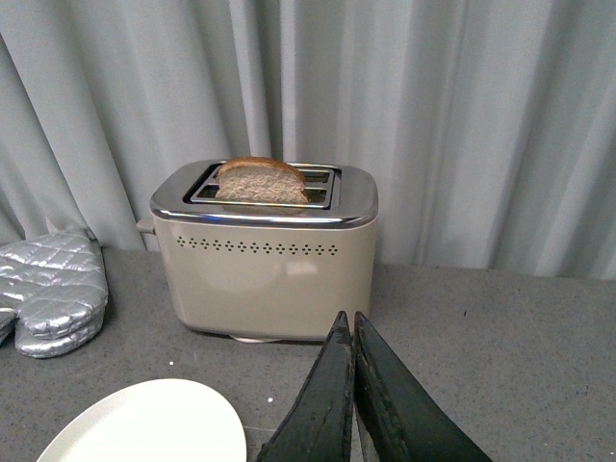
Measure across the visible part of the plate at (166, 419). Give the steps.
Actual size ≈ 16.0 cm
Opposite edges: (73, 420), (239, 420)
Apparent size = 239 − 73 = 166 px
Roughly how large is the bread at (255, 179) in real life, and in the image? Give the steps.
Actual size ≈ 9.1 cm
Opposite edges: (216, 177), (304, 182)
Apparent size = √((304 − 216)² + (182 − 177)²) = 88 px
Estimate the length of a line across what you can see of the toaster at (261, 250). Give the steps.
Actual size ≈ 23.3 cm
Opposite edges: (160, 247), (373, 255)
Apparent size = √((373 − 160)² + (255 − 247)²) = 213 px
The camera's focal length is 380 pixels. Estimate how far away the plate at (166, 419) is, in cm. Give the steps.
Distance = focal length × actual size / apparent size = 380 × 16.0 / 166 = 36.6 cm
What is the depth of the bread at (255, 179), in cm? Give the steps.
Distance = focal length × actual size / apparent size = 380 × 9.1 / 88 = 39.3 cm
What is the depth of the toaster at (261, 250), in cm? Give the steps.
Distance = focal length × actual size / apparent size = 380 × 23.3 / 213 = 41.6 cm
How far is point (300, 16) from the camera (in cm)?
46.9
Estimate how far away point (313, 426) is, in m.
0.06
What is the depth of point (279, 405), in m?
0.40
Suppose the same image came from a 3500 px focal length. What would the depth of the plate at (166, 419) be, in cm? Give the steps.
Distance = focal length × actual size / apparent size = 3500 × 16.0 / 166 = 337.3 cm
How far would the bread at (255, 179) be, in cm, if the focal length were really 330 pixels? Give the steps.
Distance = focal length × actual size / apparent size = 330 × 9.1 / 88 = 34.1 cm
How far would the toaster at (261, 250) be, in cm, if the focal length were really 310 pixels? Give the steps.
Distance = focal length × actual size / apparent size = 310 × 23.3 / 213 = 33.9 cm
